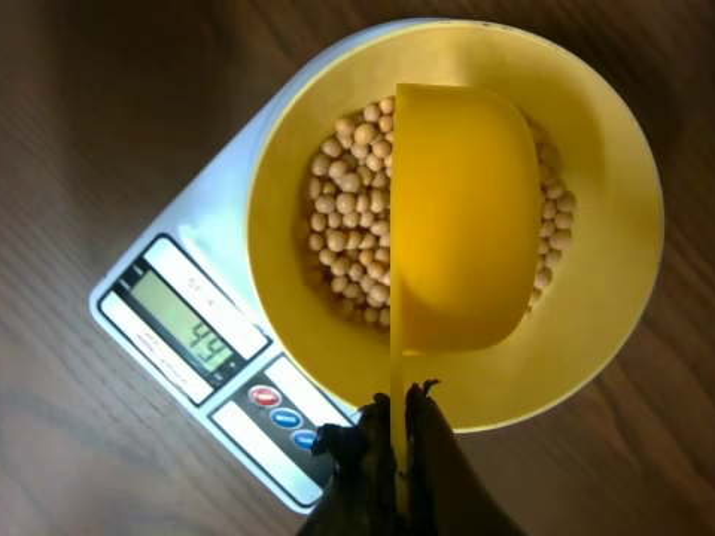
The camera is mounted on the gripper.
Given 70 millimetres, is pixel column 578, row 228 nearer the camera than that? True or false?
false
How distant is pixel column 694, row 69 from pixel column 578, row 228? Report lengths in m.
0.099 metres
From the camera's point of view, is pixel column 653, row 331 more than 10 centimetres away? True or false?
true
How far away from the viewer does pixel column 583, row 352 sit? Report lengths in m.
0.146 metres, roughly.
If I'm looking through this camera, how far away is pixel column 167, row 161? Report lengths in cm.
Its depth is about 22.6 centimetres.
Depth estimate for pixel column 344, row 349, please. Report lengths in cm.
Roughly 16.5 centimetres from the viewpoint.
